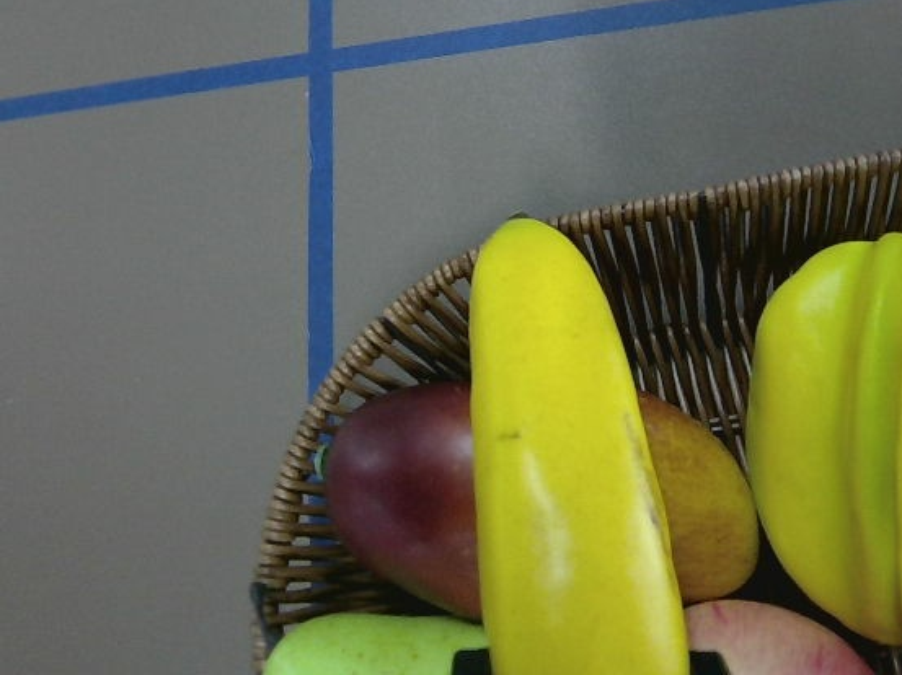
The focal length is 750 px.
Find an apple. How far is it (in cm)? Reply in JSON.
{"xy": [759, 638], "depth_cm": 17.5}
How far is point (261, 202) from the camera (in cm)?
29.6
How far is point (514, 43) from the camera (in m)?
0.291
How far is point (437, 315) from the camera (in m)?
0.240
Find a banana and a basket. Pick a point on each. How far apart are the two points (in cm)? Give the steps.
Banana: pixel (578, 584), depth ≈ 12.0 cm
Basket: pixel (690, 263), depth ≈ 23.6 cm
Gap across the image ≈ 6.9 cm
Depth gap = 23.6 - 12.0 = 11.6 cm
Distance = √(gap across the image² + depth gap²) = √(6.9² + 11.6²) = 13.5 cm
